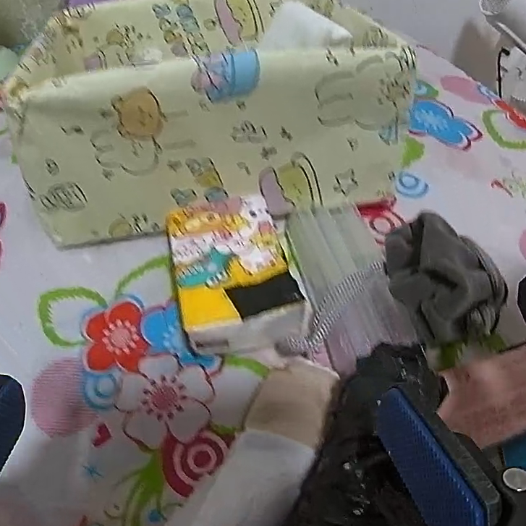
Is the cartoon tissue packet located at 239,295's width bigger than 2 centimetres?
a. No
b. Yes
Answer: b. Yes
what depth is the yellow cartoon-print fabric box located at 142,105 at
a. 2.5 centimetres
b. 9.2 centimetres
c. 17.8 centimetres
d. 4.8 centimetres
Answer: c. 17.8 centimetres
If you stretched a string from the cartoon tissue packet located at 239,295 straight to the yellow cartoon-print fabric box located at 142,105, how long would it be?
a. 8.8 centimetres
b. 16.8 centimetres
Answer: a. 8.8 centimetres
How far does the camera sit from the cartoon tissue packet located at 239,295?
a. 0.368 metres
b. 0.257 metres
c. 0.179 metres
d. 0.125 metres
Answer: c. 0.179 metres
